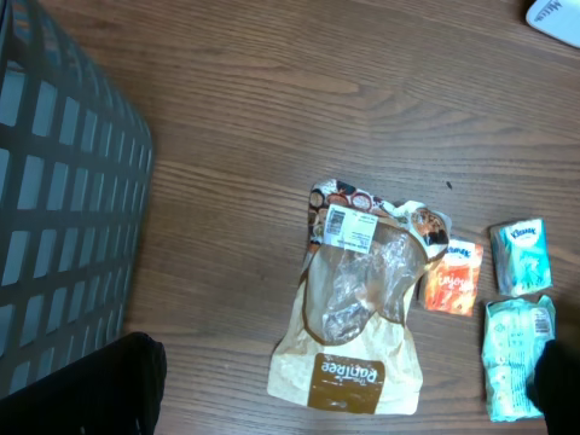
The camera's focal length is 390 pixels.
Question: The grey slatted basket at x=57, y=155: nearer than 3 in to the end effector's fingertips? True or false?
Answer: False.

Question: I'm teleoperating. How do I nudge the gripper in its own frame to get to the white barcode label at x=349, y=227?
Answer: Right 0.1 in, down 4.0 in and forward 10.4 in.

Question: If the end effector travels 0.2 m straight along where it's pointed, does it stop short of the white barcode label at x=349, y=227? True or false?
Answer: True.

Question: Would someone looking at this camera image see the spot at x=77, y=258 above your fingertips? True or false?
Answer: True.

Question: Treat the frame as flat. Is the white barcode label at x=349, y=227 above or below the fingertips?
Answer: Above.

